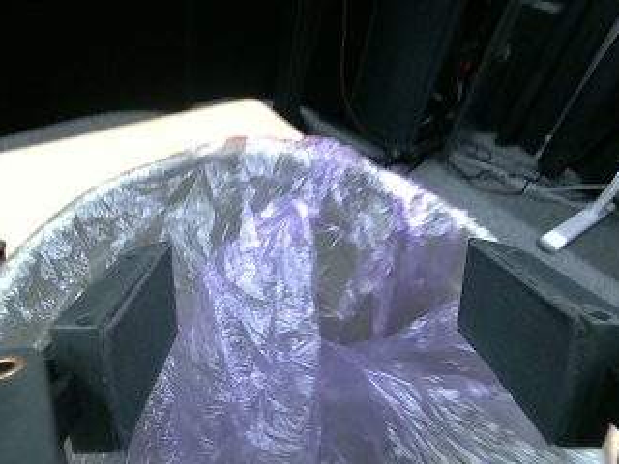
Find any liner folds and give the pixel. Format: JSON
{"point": [298, 290]}
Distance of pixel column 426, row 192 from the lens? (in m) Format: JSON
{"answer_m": 0.225}
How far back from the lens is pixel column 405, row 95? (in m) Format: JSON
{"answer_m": 1.553}
